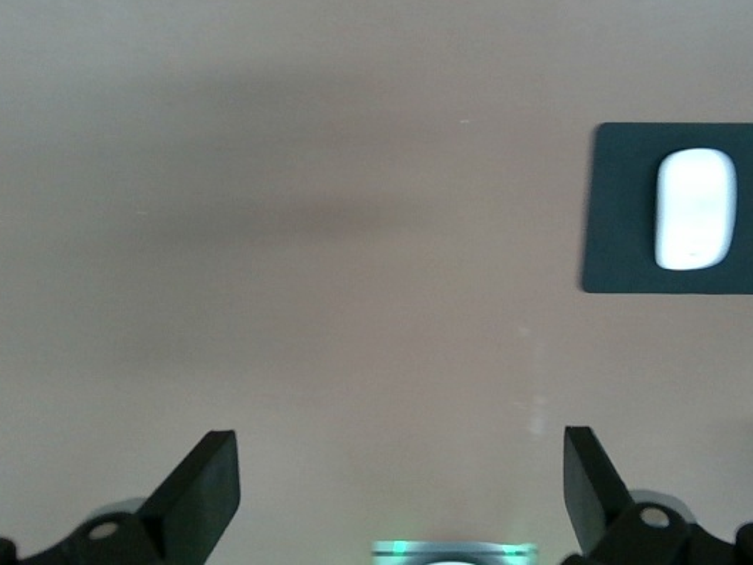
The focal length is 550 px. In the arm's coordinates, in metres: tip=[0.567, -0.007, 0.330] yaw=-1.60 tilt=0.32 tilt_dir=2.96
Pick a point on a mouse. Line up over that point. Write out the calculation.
Mouse: at (698, 184)
Going straight down, the gripper lands at: (444, 147)
Gap right in the picture ≈ 0.214 m
Gap up in the picture ≈ -0.030 m
Picture right, in the arm's axes = (cos(yaw), sin(yaw)) = (cos(-1.60), sin(-1.60)) = (-0.029, -1.000)
Picture up, in the arm's axes = (-sin(yaw), cos(yaw)) = (1.000, -0.029)
Move = gap right · picture right + gap up · picture up = 0.214 · (-0.029, -1.000) + (-0.030) · (1.000, -0.029) = (-0.036, -0.213) m
Target = tip + move = (0.567, -0.007) + (-0.036, -0.213) = (0.531, -0.220) m
Length of the move = √((-0.036)² + (-0.213)²) = 0.216 m
Lined up to begin with (within 0.02 m)? 0.216 ≥ 0.02, so no
